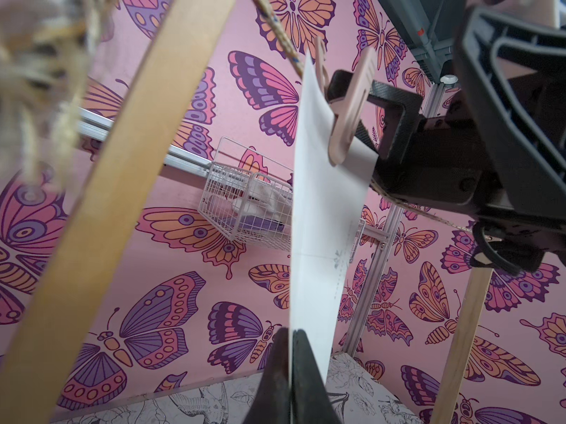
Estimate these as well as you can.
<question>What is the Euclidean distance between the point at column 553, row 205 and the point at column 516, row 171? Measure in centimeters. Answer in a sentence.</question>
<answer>The distance is about 1.9 cm.</answer>
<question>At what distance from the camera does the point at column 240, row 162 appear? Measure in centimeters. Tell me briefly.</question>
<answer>Depth: 47.4 cm.</answer>
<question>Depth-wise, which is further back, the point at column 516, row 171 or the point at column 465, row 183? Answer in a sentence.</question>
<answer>It's the point at column 465, row 183.</answer>
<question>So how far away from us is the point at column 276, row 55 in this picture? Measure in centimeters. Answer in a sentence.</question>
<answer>It's about 46.9 cm away.</answer>
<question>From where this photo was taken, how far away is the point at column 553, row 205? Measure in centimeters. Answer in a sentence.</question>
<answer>That's 8.5 cm.</answer>
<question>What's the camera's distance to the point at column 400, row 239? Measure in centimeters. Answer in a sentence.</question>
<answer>The camera is 81.3 cm from the point at column 400, row 239.</answer>
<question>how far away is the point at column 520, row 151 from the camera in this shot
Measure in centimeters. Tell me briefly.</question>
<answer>7.8 cm, roughly.</answer>
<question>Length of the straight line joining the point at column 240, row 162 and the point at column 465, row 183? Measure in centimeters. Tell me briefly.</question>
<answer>roughly 40.1 cm</answer>
